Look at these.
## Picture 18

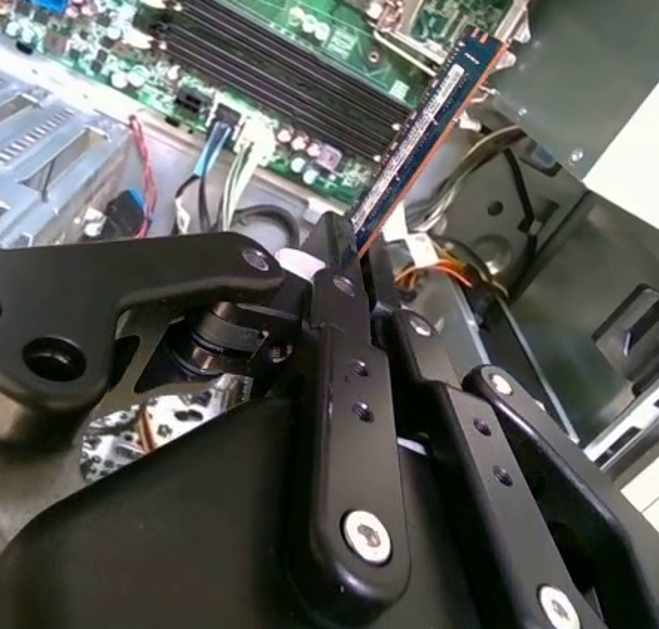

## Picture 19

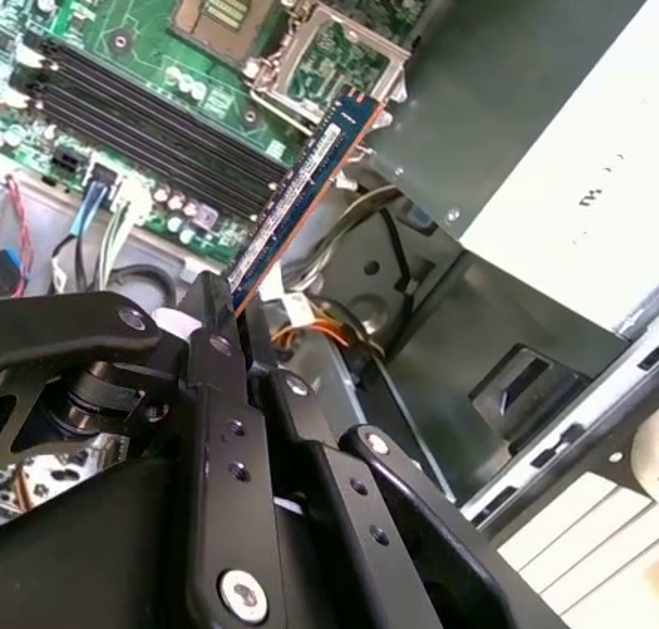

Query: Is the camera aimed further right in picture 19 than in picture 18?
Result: yes
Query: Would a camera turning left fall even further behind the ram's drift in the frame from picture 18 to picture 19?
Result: no
